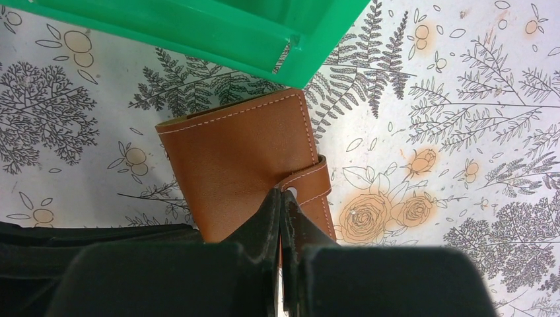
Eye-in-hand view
### what is distance of the spot at x=46, y=154 to the camera
15 centimetres

### what is distance of the spot at x=215, y=158 to the camera
15 centimetres

### what is distance of the spot at x=57, y=213 to the camera
16 centimetres

